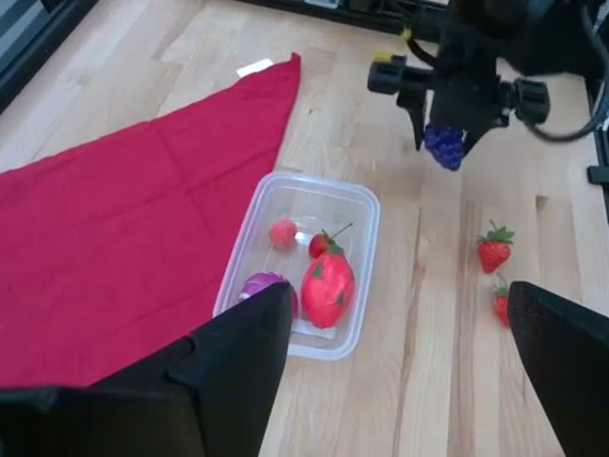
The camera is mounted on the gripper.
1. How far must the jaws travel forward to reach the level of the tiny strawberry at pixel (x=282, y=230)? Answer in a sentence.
For the fingertips to be even with the tiny strawberry at pixel (x=282, y=230), the arm must advance 289mm.
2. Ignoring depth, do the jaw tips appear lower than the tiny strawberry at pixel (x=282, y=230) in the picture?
Yes.
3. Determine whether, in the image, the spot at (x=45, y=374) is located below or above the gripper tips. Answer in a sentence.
The spot at (x=45, y=374) appears below the gripper tips in the image.
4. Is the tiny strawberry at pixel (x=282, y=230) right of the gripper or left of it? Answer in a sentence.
To reach the tiny strawberry at pixel (x=282, y=230), the hand has to go left.
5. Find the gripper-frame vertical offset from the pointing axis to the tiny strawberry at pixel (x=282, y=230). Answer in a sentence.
The gripper's vertical error to the tiny strawberry at pixel (x=282, y=230), expressed in its own frame, is 83mm down.
